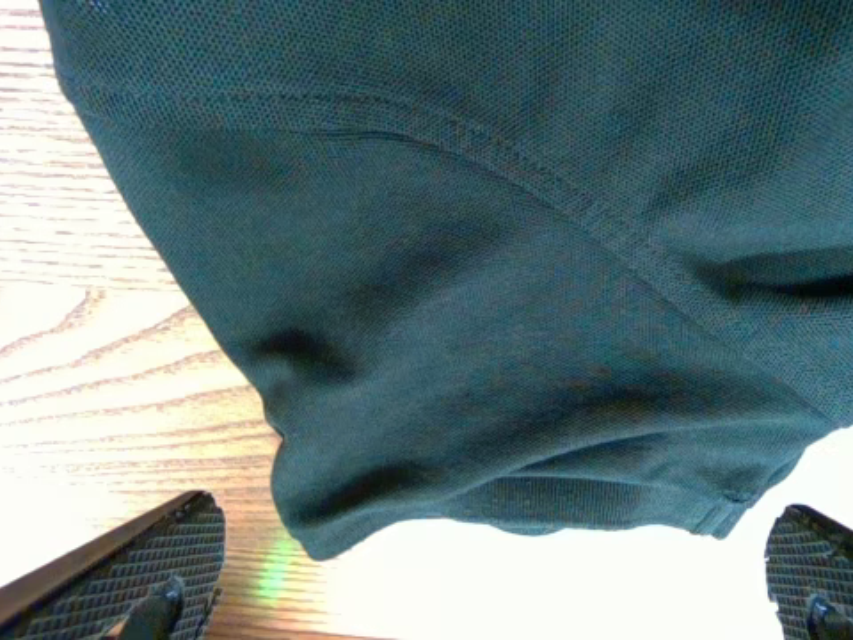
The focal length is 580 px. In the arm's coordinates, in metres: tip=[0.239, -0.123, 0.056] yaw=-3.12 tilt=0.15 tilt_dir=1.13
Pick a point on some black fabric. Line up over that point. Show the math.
Black fabric: pixel (578, 240)
Where the gripper would land: (515, 309)
Error right in the image ≈ 0.014 m
Error up in the image ≈ 0.021 m
Image right, in the arm's axes = (cos(yaw), sin(yaw)) = (cos(-3.12), sin(-3.12)) = (-1.000, -0.022)
Image up, in the arm's axes = (-sin(yaw), cos(yaw)) = (0.022, -1.000)
Move = error right × image right + error up × image up = 0.014 × (-1.000, -0.022) + 0.021 × (0.022, -1.000) = (-0.014, -0.021) m
Goal = tip + move = (0.239, -0.123) + (-0.014, -0.021) = (0.225, -0.144) m
Distance to move = √((-0.014)² + (-0.021)²) = 0.025 m
Lined up to begin with (within 0.02 m)? 0.025 ≥ 0.02, so no
